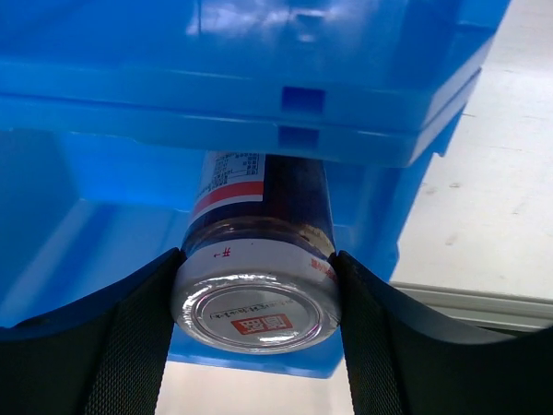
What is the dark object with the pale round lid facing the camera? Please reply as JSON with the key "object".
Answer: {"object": "jar"}
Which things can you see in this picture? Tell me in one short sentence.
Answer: I can see a dark jar with a pale lid, blue plastic bins, two black gripper fingers and a whitish surface.
Say whether the spot at pixel 311,301 is located less than 8.8 cm from the camera that shot this.
Answer: no
How far is the spot at pixel 249,274 from me, looking through this camera?
Answer: 11.0 cm
What distance separates the spot at pixel 435,126 from the camera?
Answer: 10.6 cm
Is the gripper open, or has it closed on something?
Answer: The gripper is closed around a jar, with a black finger on each side of its lid.
